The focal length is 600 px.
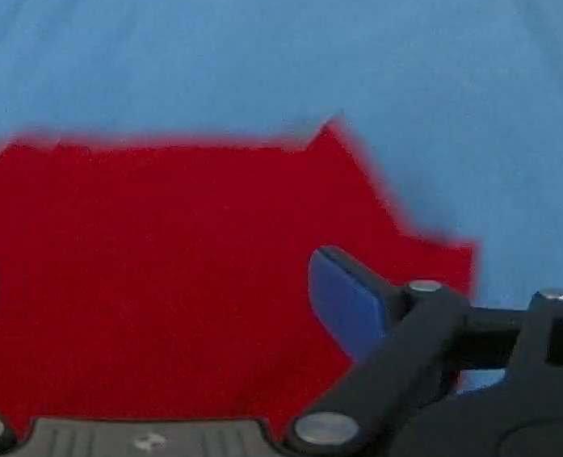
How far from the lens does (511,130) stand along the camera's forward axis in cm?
25.2

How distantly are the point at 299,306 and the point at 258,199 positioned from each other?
5.5cm

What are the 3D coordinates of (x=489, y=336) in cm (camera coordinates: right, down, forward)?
(3.4, 1.8, 9.3)

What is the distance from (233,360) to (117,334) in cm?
4.3

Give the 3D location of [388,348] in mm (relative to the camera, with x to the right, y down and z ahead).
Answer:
(15, 17, 83)

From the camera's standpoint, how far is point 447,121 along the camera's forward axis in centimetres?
26.2

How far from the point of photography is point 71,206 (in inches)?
10.09

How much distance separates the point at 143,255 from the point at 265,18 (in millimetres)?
178

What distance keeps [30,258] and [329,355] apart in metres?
0.13

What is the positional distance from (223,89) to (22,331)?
0.16 m

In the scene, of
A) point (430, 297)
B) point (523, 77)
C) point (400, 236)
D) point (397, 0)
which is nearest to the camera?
point (430, 297)

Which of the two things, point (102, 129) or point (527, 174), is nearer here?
point (527, 174)

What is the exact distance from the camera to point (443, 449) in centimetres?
6.1

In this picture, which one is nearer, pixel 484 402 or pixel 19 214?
pixel 484 402

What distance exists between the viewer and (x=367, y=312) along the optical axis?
10.8cm

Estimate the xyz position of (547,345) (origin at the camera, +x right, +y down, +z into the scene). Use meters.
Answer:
(0.040, 0.018, 0.083)

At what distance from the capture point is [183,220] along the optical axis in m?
0.24

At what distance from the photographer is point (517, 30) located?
301 millimetres

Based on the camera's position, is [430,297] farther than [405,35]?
No

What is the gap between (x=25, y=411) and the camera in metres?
0.19

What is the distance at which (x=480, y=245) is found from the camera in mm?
216

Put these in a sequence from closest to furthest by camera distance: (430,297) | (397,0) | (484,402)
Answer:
(484,402), (430,297), (397,0)

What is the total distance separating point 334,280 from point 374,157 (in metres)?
0.14
